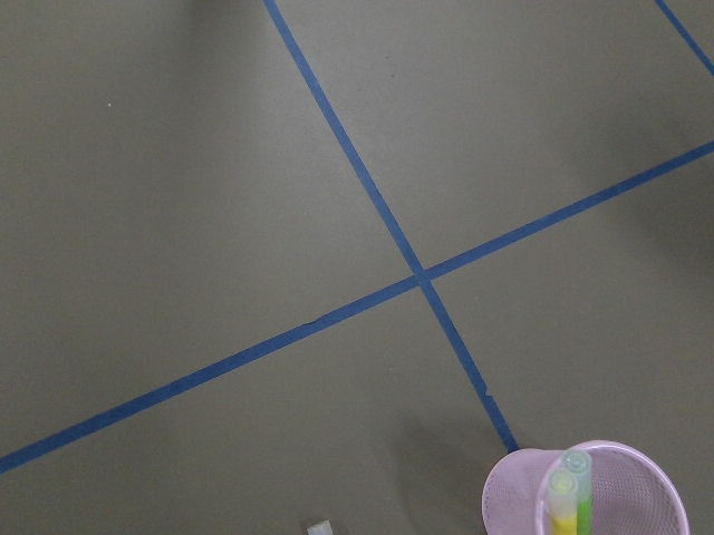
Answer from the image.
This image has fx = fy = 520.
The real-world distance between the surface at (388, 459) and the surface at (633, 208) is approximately 12.3 inches.
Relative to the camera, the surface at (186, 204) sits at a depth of 16.5 inches.
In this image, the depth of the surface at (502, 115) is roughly 19.1 inches.
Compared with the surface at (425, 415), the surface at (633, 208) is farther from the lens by 3.2 inches.
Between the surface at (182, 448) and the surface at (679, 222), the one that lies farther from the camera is the surface at (679, 222).
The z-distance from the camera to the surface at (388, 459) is 14.8 inches.
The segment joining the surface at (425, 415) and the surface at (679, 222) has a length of 11.8 inches.
